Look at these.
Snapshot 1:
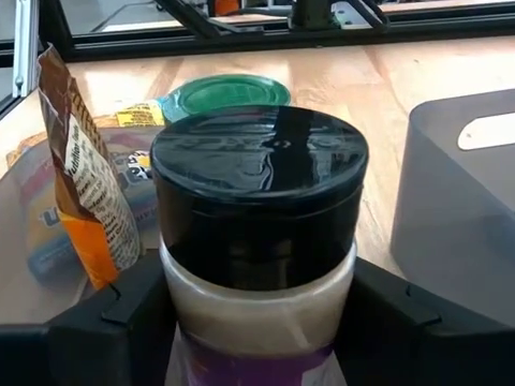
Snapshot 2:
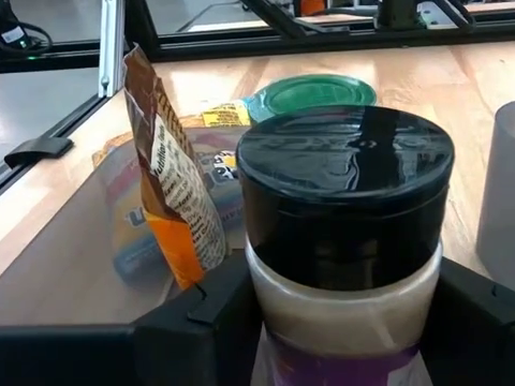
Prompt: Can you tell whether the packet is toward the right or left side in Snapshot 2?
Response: left

